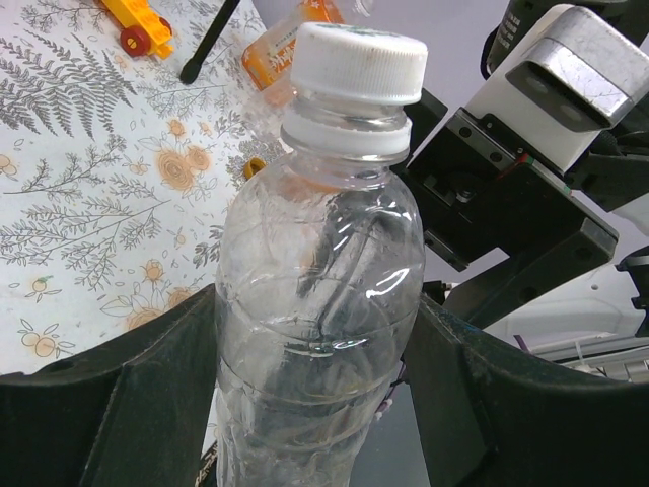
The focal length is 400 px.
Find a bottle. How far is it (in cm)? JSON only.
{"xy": [320, 271], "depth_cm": 10.2}
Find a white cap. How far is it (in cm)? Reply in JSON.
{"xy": [343, 61], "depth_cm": 8.7}
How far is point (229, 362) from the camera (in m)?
0.119
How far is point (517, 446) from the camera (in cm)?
6.2
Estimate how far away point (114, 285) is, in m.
0.313
